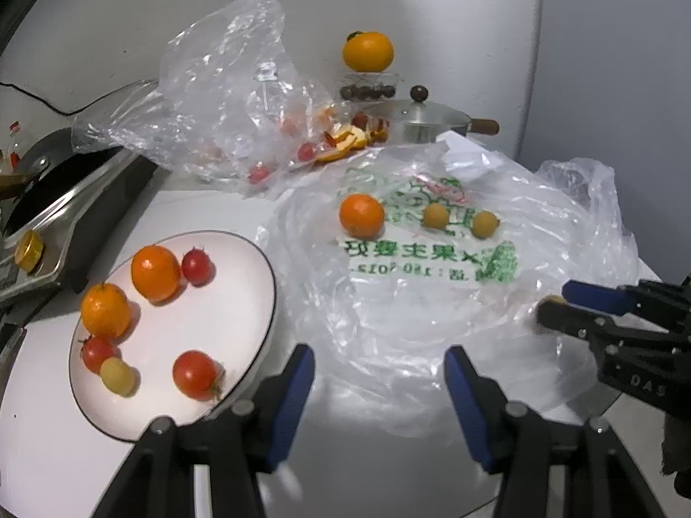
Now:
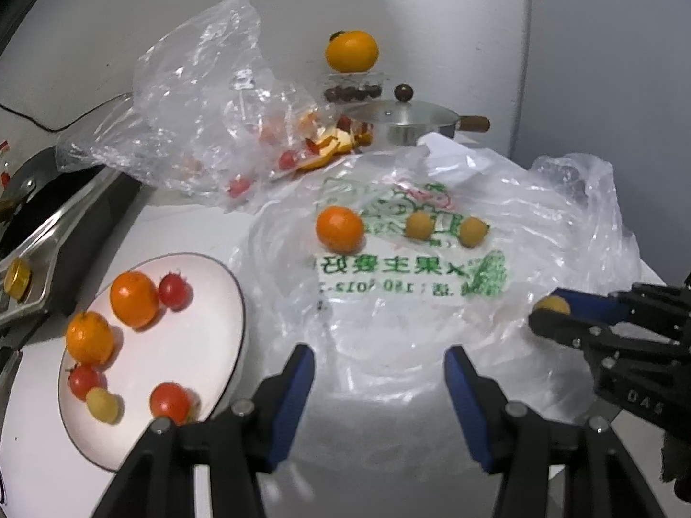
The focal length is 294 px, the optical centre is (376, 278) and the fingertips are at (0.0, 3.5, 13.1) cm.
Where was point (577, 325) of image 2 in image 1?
[584, 316]
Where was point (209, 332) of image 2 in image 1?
[234, 307]
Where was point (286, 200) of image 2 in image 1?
[312, 185]
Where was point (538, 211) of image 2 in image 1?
[545, 209]
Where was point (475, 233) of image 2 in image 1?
[487, 226]
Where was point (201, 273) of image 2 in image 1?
[226, 250]
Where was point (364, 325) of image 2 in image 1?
[386, 303]
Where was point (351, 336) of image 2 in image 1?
[374, 312]
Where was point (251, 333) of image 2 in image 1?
[280, 308]
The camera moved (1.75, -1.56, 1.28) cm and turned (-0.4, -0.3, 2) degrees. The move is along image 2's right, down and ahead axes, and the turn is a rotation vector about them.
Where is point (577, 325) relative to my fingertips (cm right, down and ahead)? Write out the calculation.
In image 1: (584, 316)
Lens distortion: too large to triangulate
Depth by eye ≈ 13.7 cm
Right of the camera ≈ 11.4 cm
Down from the camera ≈ 2.7 cm
Offset = (right, down, depth) − fingertips = (11.4, 2.7, 13.7) − (0.0, 3.5, 13.1) = (11.4, -0.8, 0.6) cm
Between the fingers? no
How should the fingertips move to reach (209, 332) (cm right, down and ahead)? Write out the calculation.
In image 1: (234, 307)
Lens distortion: too large to triangulate
Depth by eye ≈ 18.1 cm
Right of the camera ≈ -11.9 cm
Down from the camera ≈ 3.8 cm
Offset = (right, down, depth) − fingertips = (-11.9, 3.8, 18.1) − (0.0, 3.5, 13.1) = (-11.9, 0.3, 5.0) cm
Between the fingers? no
